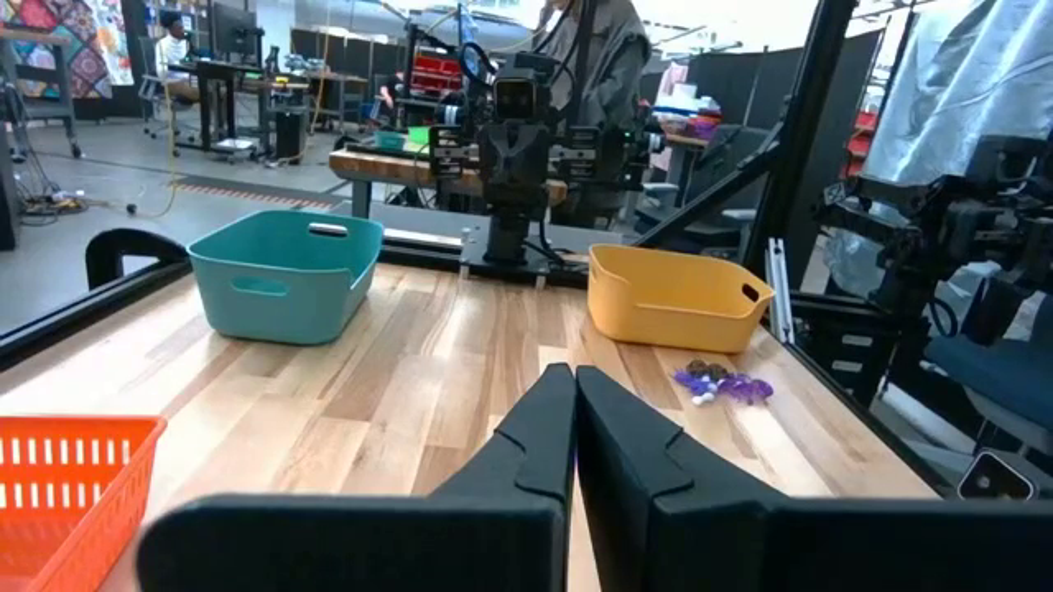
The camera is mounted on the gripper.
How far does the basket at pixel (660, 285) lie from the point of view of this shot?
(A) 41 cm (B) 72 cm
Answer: B
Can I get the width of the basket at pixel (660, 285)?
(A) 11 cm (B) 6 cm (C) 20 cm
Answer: C
